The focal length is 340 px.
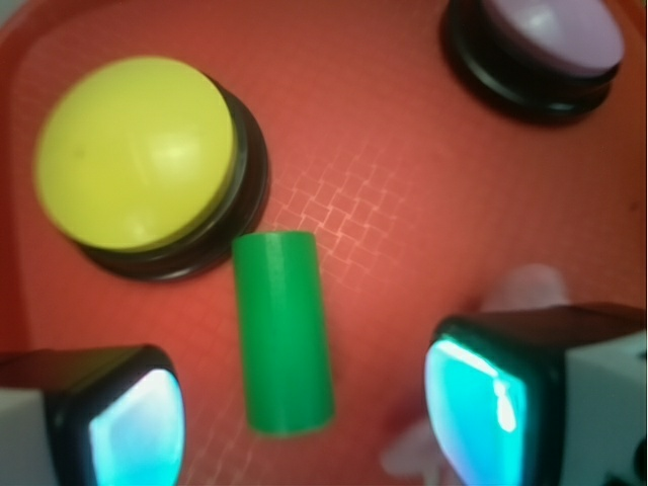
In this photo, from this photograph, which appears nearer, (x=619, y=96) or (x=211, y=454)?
(x=211, y=454)

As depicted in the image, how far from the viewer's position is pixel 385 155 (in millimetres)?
142

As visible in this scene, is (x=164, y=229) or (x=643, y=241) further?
(x=643, y=241)

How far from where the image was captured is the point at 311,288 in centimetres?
10.8

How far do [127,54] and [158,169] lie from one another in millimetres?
93

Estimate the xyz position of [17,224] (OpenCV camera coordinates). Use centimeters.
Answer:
(-12.8, -1.0, 13.8)

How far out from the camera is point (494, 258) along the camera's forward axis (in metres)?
0.134

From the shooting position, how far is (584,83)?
0.124 metres

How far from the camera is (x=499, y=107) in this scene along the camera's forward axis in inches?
5.76

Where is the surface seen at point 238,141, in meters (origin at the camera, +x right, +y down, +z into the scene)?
(-0.024, -0.037, 0.116)

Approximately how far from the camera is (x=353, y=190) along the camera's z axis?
13.9 centimetres

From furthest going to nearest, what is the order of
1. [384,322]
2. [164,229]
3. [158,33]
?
[158,33], [384,322], [164,229]

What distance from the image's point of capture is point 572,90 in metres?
0.127

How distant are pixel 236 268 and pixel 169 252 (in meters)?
0.024

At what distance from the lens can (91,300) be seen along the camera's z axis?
13.2cm

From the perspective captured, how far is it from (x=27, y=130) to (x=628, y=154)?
28.6 centimetres

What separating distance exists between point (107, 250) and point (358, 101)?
0.119m

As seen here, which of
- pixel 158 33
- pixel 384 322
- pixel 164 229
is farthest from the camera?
pixel 158 33

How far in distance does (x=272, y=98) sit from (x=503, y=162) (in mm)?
105

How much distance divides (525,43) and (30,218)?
216 mm

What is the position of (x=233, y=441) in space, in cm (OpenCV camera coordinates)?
(-2.8, 7.2, 12.1)

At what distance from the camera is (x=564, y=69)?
119mm

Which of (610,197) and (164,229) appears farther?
(610,197)
